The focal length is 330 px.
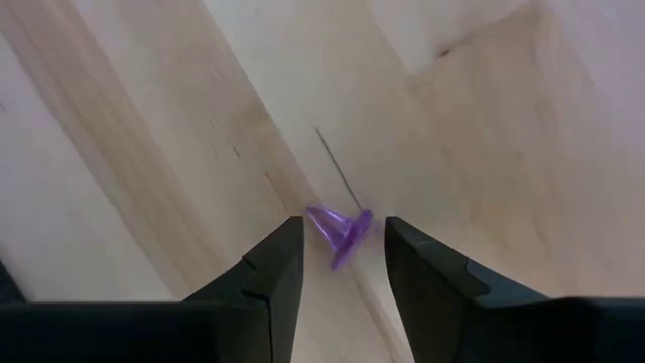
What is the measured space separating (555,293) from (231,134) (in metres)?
0.121

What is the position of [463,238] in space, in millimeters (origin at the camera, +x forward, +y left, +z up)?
(108, -47, -19)

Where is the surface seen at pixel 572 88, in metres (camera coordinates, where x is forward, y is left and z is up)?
(0.097, -0.075, 0.027)

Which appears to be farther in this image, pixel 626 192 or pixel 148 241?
pixel 148 241

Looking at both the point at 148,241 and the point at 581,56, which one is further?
the point at 148,241

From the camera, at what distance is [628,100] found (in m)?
0.095

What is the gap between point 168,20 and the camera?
4.60 inches

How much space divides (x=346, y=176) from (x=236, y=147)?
41 mm

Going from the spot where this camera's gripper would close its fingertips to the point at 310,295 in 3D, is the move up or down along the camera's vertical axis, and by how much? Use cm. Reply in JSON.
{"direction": "down", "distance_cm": 2.4}

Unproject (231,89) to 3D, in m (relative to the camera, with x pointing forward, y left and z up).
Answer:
(0.116, 0.031, 0.032)

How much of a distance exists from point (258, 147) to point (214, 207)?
0.094ft

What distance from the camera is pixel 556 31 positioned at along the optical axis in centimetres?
9.6

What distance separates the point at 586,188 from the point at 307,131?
0.291ft

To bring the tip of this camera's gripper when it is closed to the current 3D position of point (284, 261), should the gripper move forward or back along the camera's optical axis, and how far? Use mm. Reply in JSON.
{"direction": "back", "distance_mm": 36}

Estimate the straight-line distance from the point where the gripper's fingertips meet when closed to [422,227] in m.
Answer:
0.024

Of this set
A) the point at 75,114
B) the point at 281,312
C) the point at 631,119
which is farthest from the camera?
the point at 75,114

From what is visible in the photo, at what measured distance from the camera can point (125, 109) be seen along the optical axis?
0.408ft

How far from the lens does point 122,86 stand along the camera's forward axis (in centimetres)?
12.3

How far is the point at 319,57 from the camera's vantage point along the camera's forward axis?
4.29 inches

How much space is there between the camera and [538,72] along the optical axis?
98 millimetres

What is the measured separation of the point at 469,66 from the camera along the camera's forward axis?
0.331ft

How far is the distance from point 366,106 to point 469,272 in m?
0.061

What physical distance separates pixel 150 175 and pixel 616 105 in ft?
0.514

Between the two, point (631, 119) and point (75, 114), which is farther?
point (75, 114)

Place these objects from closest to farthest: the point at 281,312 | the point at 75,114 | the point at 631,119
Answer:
the point at 281,312, the point at 631,119, the point at 75,114

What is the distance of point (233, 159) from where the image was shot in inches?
4.69

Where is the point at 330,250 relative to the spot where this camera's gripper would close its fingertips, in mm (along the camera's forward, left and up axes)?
(8, 7, -6)
